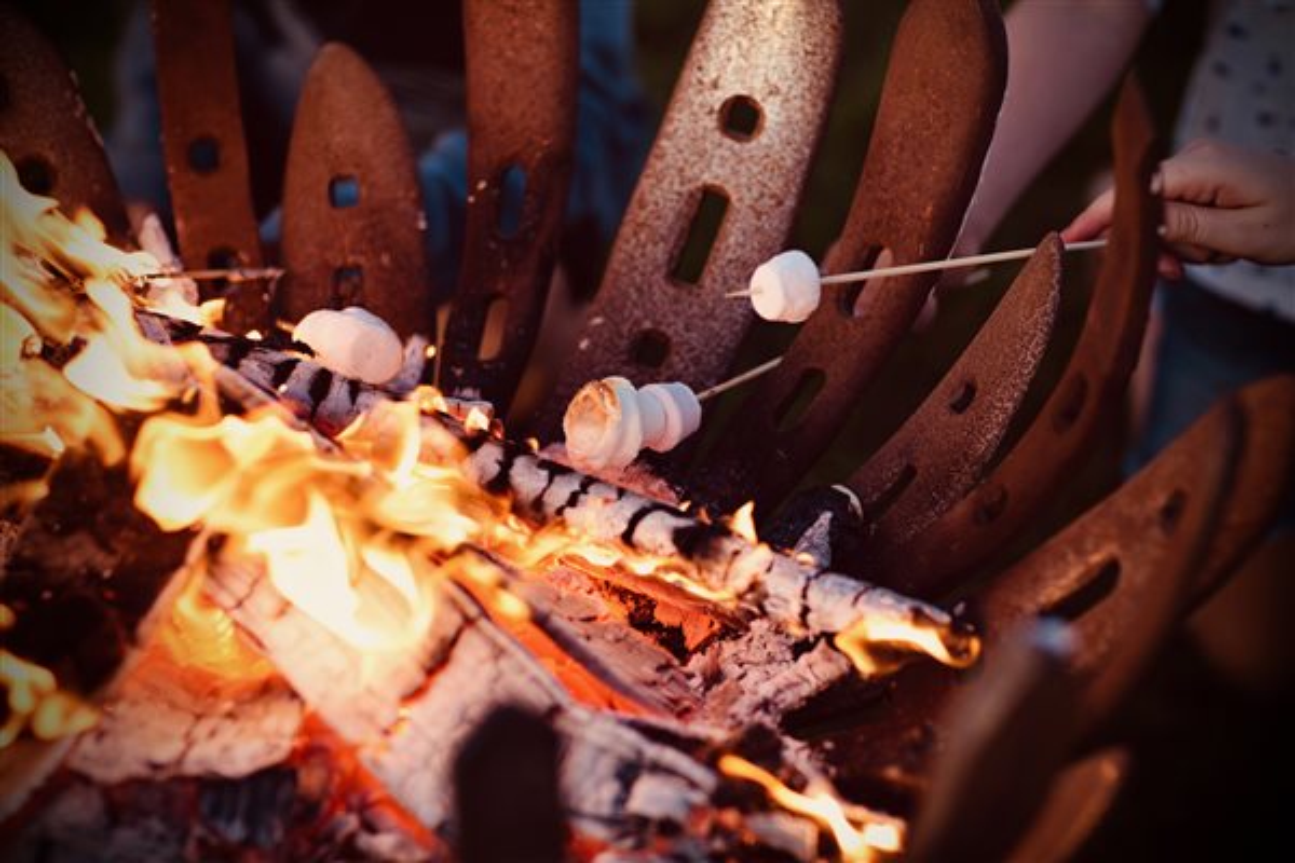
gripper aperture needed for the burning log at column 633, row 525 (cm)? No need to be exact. roughly 3 centimeters
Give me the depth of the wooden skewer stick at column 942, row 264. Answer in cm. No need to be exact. roughly 71 centimeters
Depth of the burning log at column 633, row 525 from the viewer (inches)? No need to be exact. roughly 26 inches
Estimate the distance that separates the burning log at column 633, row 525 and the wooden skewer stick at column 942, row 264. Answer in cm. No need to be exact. roughly 18 centimeters
